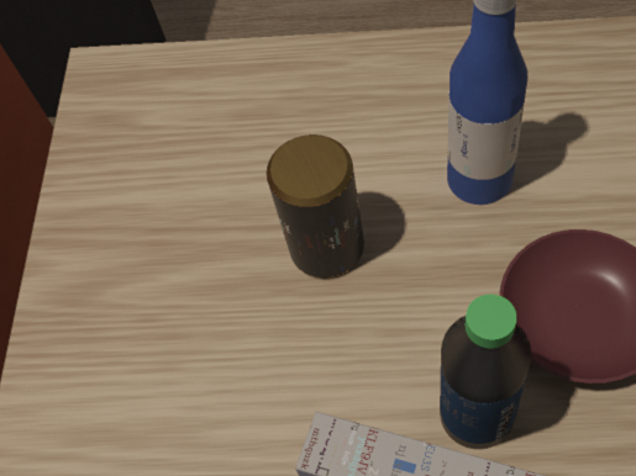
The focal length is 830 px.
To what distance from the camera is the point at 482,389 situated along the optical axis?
0.514m

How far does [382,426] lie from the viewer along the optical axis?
0.640 meters

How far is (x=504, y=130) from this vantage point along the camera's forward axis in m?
0.643

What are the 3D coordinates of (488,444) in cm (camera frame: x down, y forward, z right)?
(15.6, 61.1, 12.9)

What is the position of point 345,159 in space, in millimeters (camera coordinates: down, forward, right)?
(-59, 624, 21)

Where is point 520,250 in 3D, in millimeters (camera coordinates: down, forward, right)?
(11, 672, 167)

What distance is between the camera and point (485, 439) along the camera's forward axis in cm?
59.9

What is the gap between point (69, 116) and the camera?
2.760ft

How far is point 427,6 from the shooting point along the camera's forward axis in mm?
2108

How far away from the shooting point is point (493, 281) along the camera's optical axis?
692 mm

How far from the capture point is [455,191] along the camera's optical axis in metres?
0.736

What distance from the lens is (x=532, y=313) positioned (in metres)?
0.667
